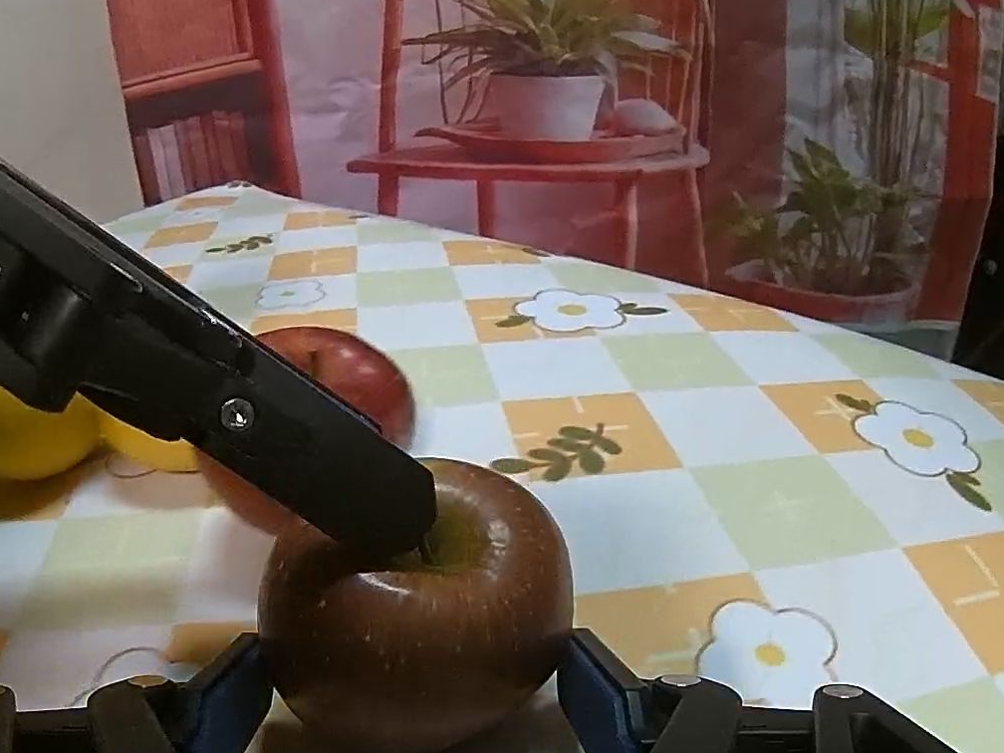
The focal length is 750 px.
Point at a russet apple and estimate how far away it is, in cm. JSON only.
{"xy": [407, 656], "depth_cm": 11.7}
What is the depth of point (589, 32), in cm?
75.5
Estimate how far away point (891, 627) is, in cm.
17.0
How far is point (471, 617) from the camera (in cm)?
12.0
